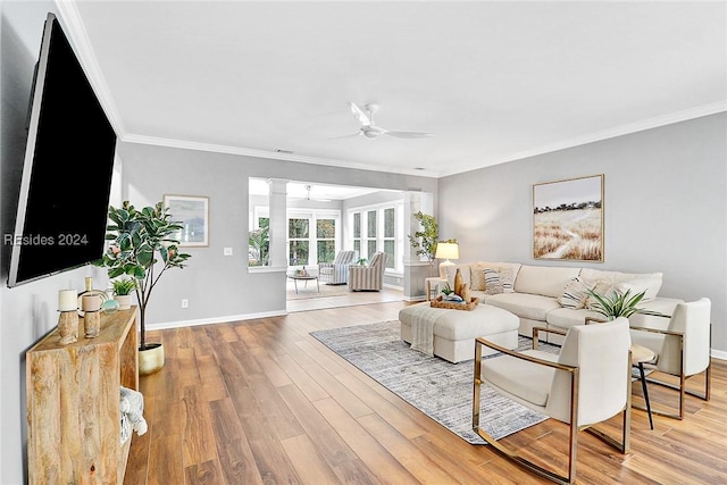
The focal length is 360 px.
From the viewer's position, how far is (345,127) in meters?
4.44

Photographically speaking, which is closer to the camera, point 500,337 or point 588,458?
point 588,458

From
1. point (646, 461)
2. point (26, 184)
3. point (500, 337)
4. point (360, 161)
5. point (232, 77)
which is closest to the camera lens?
point (26, 184)

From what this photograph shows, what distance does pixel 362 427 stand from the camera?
2436 millimetres

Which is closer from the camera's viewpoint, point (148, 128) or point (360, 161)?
point (148, 128)

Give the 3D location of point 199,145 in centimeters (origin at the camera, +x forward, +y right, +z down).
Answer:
(514, -236, -139)

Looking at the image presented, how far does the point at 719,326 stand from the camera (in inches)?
148

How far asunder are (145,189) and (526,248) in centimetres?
567

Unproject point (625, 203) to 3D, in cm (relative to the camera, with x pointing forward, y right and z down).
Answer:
(445, 327, -48)

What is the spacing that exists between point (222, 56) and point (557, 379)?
3144 millimetres

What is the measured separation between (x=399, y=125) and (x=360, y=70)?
1453mm

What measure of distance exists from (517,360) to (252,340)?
3.17 meters

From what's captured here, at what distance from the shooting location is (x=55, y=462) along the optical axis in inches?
58.5

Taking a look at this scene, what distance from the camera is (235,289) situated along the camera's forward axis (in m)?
5.45

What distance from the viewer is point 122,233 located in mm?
3115

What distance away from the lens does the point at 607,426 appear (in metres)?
2.43

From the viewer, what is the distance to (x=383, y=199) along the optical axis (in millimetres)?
9461

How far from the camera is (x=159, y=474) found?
1.96 m

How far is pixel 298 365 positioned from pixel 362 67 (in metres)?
2.83

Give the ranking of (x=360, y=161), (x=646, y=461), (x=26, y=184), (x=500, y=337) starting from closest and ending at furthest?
1. (x=26, y=184)
2. (x=646, y=461)
3. (x=500, y=337)
4. (x=360, y=161)

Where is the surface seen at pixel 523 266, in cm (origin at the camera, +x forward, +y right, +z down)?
(545, 244, 36)

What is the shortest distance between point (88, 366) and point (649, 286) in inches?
187

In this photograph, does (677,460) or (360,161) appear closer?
(677,460)
